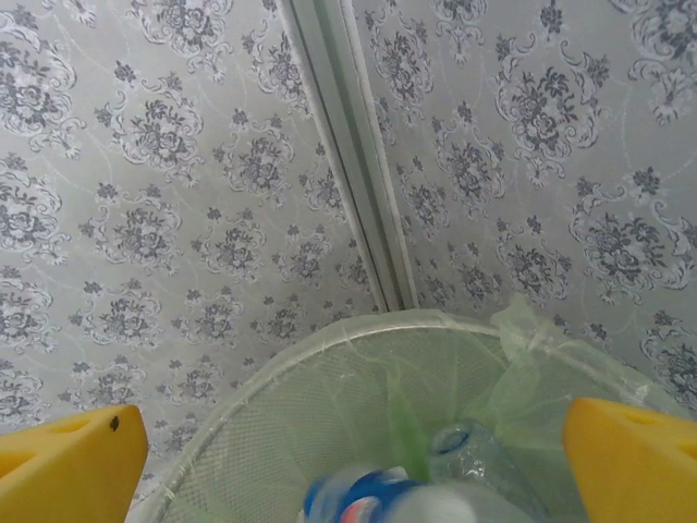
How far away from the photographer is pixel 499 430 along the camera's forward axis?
28.4cm

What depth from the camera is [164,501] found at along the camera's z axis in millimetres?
207

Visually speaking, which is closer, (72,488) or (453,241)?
(72,488)

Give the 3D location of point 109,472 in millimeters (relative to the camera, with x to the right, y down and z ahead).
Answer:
(-47, 41, 82)

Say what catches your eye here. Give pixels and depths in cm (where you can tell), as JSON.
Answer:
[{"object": "bin", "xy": [327, 355], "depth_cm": 24.7}, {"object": "blurred blue-labelled bottle", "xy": [371, 503], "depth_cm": 22.8}, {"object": "clear bottle", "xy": [479, 463]}, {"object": "corner post", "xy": [353, 153], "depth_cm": 39.4}]

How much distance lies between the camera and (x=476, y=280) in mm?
393

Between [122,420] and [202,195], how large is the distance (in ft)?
0.985

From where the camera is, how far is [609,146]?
0.664ft

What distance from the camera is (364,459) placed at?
33.4 cm

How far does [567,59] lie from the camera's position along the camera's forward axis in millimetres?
194

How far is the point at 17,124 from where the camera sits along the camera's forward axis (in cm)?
26.8

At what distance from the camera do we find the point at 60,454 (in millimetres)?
69

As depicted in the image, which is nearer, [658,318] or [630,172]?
[630,172]

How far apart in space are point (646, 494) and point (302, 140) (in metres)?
0.364

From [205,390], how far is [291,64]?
0.358m

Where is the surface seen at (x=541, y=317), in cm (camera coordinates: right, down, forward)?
(9.8, 2.8, 21.5)

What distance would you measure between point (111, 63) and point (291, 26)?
0.432 feet
